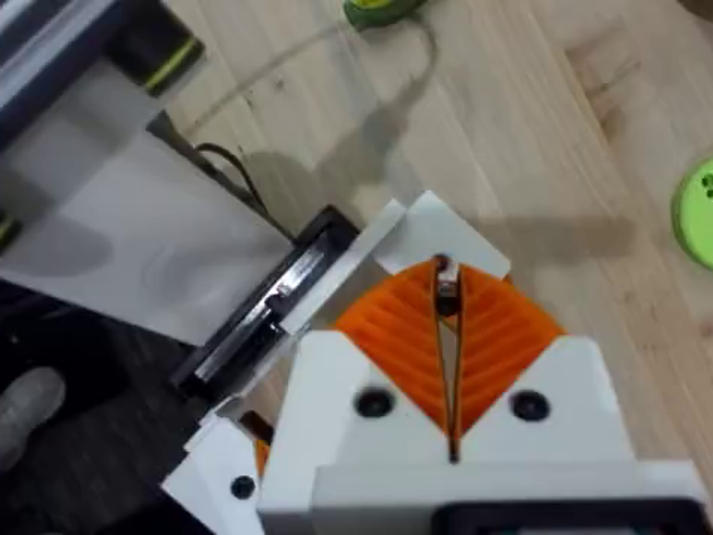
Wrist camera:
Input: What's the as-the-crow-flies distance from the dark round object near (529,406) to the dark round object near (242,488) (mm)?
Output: 190
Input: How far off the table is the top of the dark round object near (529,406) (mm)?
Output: 318
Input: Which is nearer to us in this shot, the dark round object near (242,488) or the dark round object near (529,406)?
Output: dark round object near (529,406)
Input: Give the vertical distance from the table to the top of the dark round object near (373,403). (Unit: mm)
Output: 317
